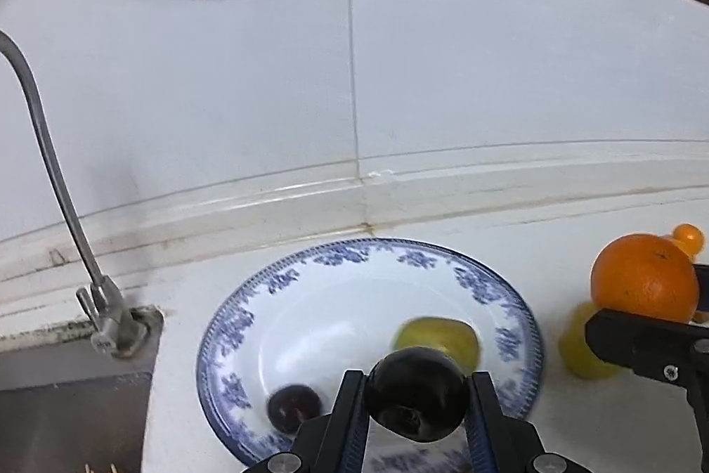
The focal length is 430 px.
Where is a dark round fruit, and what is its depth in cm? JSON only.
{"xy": [414, 391], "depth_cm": 10.8}
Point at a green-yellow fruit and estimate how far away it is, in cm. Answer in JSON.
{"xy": [446, 334], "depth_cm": 22.3}
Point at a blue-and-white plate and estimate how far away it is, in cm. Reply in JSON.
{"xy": [324, 312], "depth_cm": 29.4}
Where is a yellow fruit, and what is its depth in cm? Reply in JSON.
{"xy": [575, 353], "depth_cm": 23.7}
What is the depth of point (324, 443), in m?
0.088
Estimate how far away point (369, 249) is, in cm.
34.3
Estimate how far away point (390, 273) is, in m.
0.327
